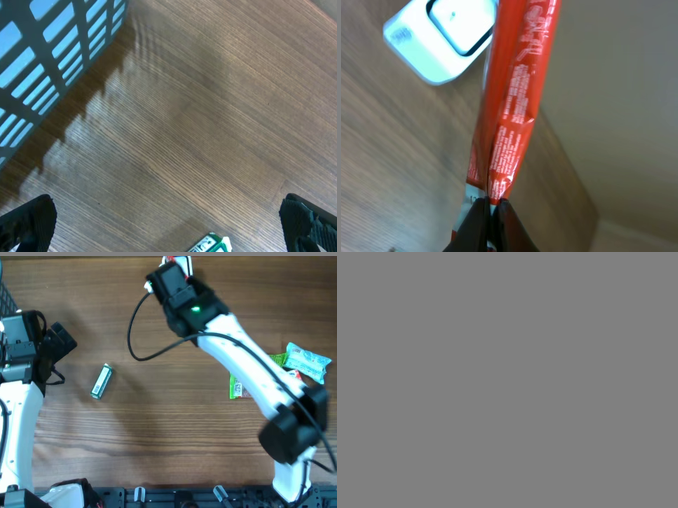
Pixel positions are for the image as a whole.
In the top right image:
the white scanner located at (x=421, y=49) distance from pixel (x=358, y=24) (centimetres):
7.5
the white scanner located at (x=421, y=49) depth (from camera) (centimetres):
24.3
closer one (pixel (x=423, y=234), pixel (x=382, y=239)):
pixel (x=382, y=239)
